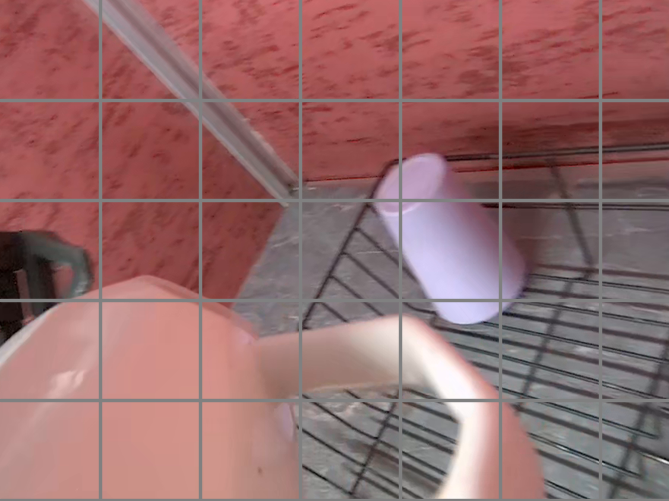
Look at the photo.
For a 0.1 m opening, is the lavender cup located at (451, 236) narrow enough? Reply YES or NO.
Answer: YES
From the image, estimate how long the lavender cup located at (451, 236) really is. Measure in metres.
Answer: 0.148
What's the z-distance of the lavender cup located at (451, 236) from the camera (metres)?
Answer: 0.393
